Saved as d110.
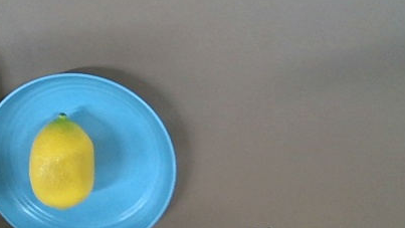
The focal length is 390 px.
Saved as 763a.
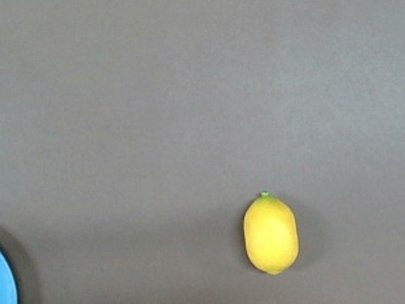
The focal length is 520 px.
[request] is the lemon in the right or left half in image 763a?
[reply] right
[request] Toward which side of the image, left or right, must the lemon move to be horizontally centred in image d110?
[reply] right
